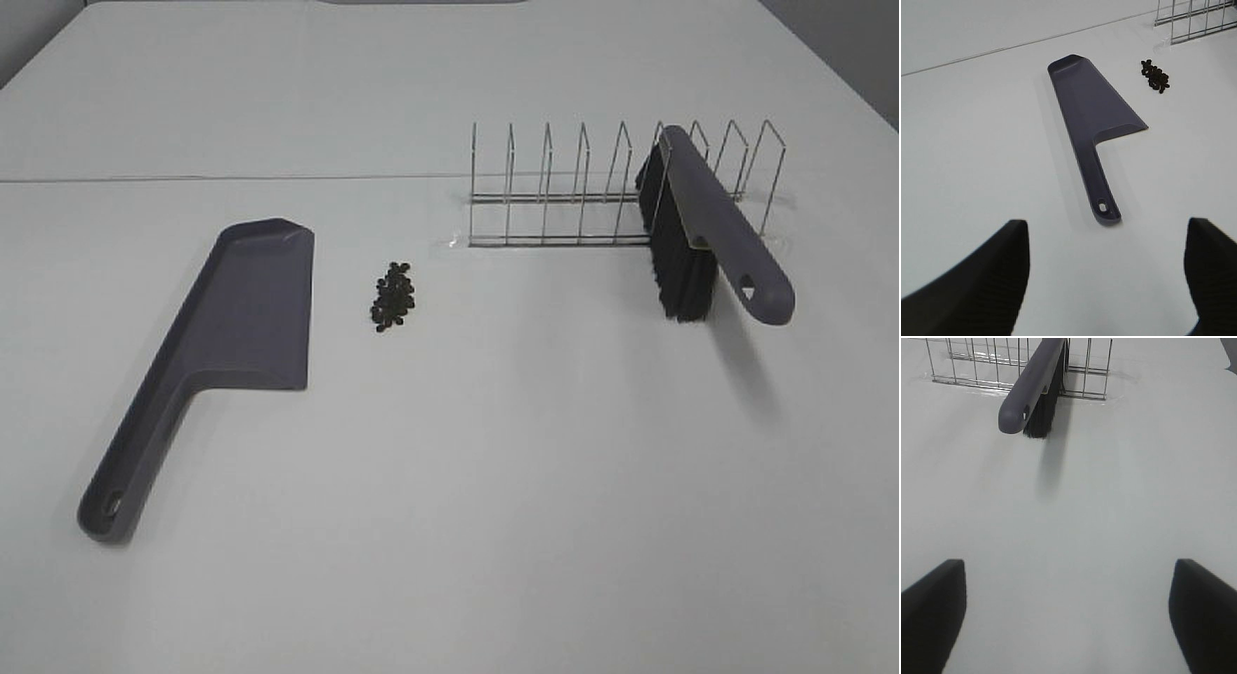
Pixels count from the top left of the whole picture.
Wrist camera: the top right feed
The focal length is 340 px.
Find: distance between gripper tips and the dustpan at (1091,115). About 43 cm.
